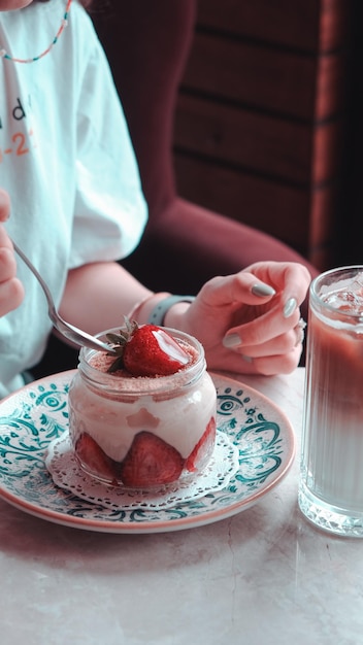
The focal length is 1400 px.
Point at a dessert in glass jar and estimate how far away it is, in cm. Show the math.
Location: (143, 407)
Opposite edges: (135, 487), (152, 325)
Span in pixels = sqrt((152 - 135)^2 + (487 - 325)^2) = 163 px
Physical span ≈ 9.2 cm
Depth = focal length * physical span / span in pixels = 1400 * 9.2 / 163 = 79.0 cm
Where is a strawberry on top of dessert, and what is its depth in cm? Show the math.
Location: (146, 350)
Opposite edges: (107, 339), (190, 360)
Span in pixels = sqrt((190 - 107)^2 + (360 - 339)^2) = 86 px
Physical span ≈ 4.8 cm
Depth = focal length * physical span / span in pixels = 1400 * 4.8 / 86 = 78.1 cm
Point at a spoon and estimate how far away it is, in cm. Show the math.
Location: (57, 316)
Opposite edges: (11, 240), (99, 350)
Span in pixels = sqrt((99 - 11)^2 + (350 - 240)^2) = 141 px
Physical span ≈ 8.5 cm
Depth = focal length * physical span / span in pixels = 1400 * 8.5 / 141 = 84.4 cm
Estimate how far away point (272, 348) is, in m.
0.915
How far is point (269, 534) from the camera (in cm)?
77.5
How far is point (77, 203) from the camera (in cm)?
111.5
